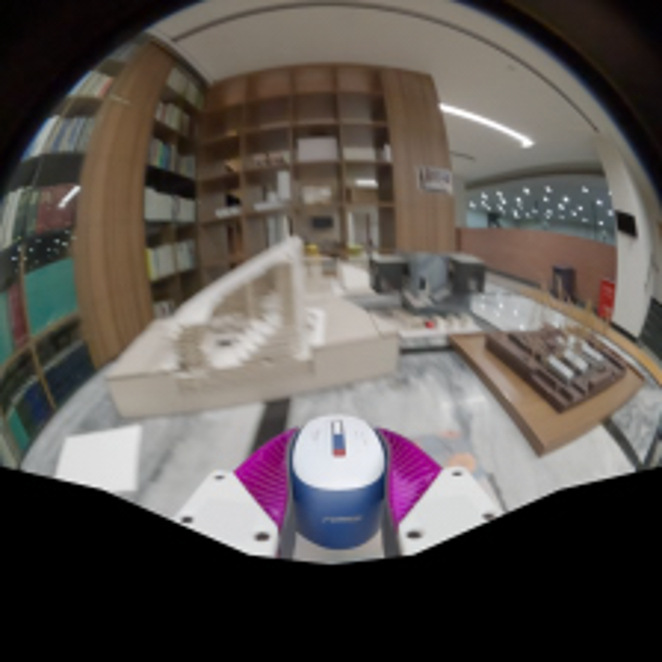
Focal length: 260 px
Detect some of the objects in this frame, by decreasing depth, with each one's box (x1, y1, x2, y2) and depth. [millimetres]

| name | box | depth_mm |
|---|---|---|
| wooden board | [381, 68, 455, 251] | 2182 |
| white architectural model | [109, 236, 399, 417] | 402 |

